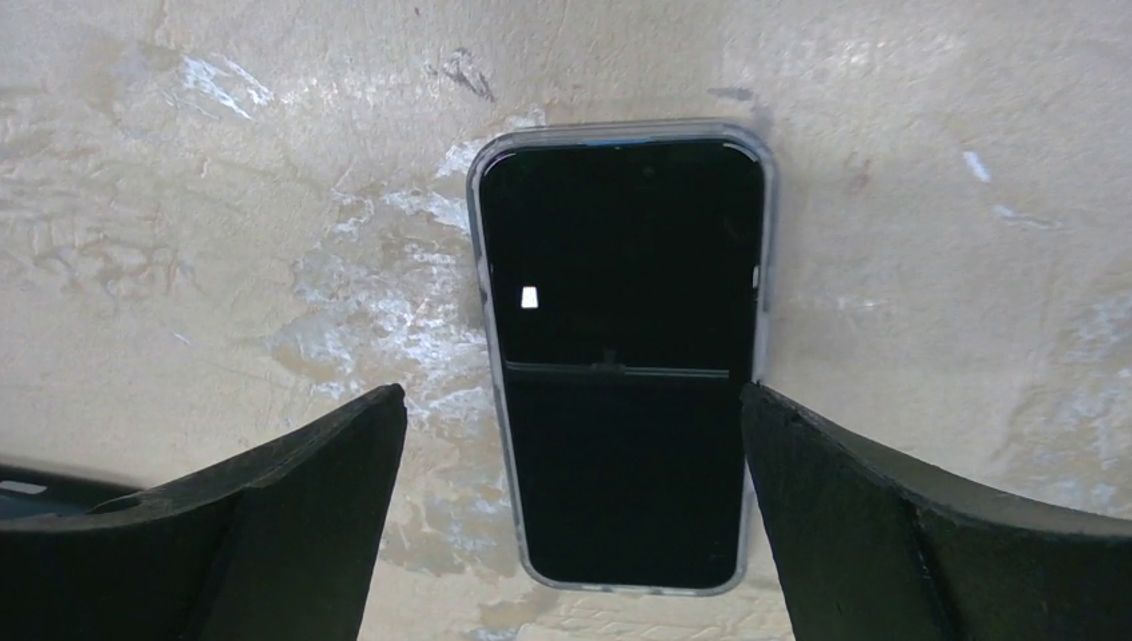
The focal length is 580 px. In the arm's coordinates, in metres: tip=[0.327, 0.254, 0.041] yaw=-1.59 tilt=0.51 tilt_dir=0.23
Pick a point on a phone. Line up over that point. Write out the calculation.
Phone: at (622, 210)
Going straight down, the gripper lands at: (582, 389)
Error right in the picture: about 0.011 m
Error up in the picture: about 0.053 m
Picture right, in the arm's axes = (cos(yaw), sin(yaw)) = (cos(-1.59), sin(-1.59)) = (-0.019, -1.000)
Picture up, in the arm's axes = (-sin(yaw), cos(yaw)) = (1.000, -0.019)
Move = error right * picture right + error up * picture up = 0.011 * (-0.019, -1.000) + 0.053 * (1.000, -0.019) = (0.053, -0.012) m
New position = tip + move = (0.327, 0.254) + (0.053, -0.012) = (0.380, 0.242) m
Length of the move = sqrt(0.053^2 + (-0.012)^2) = 0.054 m
Lined up before the move (within 0.02 m)? 0.054 >= 0.02, so no
